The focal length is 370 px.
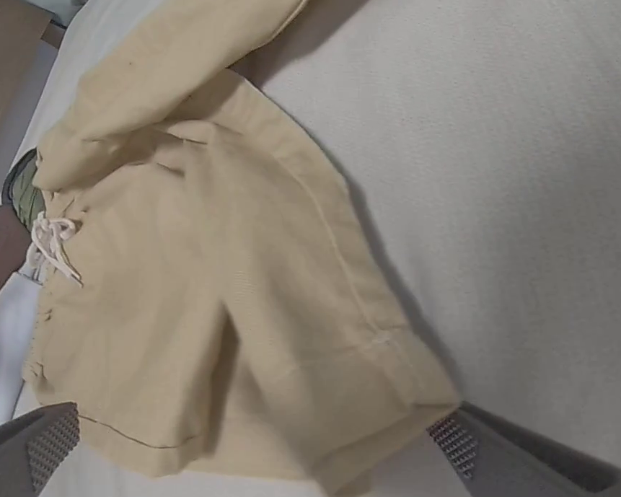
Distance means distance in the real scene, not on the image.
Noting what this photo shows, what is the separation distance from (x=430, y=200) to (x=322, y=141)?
0.191ft

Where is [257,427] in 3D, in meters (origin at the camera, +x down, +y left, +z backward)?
(0.071, 0.019, -0.140)

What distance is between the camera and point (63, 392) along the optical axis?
0.23m

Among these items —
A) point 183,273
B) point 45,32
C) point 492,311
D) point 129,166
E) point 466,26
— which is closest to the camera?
point 492,311

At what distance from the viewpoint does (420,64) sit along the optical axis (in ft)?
0.44

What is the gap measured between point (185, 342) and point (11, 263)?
1.381ft

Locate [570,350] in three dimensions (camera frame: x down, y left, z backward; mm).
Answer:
(26, -67, -87)

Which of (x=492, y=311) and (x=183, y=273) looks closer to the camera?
(x=492, y=311)

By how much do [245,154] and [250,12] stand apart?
6.7cm

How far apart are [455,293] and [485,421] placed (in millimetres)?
41

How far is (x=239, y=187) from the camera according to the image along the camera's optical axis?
0.449 ft

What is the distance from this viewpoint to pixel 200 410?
141 millimetres

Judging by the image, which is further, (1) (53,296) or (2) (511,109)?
(1) (53,296)

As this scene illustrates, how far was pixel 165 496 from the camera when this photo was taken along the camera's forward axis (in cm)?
15.9

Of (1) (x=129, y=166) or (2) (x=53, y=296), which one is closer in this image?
(1) (x=129, y=166)

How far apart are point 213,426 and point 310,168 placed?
0.12 meters

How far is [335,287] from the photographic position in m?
0.11

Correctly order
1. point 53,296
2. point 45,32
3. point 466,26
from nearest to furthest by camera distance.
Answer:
point 466,26 → point 53,296 → point 45,32

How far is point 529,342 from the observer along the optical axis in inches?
3.69

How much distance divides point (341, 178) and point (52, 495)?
0.33 m

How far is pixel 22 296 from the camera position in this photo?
0.36 m

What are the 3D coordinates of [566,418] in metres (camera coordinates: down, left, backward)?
(0.043, -0.066, -0.083)

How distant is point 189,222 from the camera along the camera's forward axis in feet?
0.56
